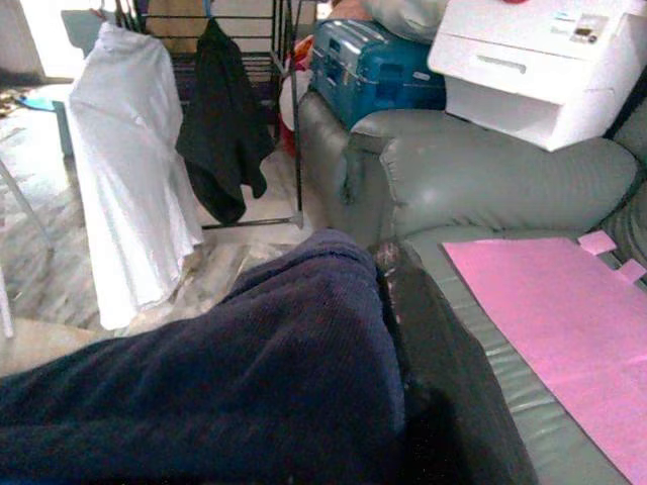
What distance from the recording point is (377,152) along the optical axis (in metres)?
0.975

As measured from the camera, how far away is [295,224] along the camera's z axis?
1.527 m

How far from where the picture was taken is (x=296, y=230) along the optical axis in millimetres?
1502

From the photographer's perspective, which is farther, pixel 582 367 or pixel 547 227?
pixel 547 227

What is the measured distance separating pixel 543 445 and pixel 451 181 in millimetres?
486

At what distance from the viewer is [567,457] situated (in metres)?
0.512

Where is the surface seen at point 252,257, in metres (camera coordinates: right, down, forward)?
(-0.246, 0.062, 1.375)

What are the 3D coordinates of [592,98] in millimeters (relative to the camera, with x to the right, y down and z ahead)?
(559, -294, 852)

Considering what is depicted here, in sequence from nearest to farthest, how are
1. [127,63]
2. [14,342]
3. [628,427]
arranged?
[628,427] → [127,63] → [14,342]

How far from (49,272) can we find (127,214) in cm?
59.3

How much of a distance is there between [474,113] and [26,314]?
129.4cm

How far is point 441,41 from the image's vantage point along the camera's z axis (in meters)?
0.935

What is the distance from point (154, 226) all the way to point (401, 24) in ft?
2.720

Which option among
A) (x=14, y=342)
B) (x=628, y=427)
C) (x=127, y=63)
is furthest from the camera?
(x=14, y=342)

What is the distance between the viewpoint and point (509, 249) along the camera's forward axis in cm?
80.8

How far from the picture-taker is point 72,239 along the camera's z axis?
4.554ft

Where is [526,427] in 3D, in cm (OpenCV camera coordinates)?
(26.9, 25.4, 54.7)

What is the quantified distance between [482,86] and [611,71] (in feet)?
0.801

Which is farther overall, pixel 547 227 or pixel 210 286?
pixel 210 286

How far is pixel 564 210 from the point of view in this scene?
898 millimetres

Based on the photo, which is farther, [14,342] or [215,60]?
[14,342]

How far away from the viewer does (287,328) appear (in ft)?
0.209

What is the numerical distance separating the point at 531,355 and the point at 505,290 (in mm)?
135
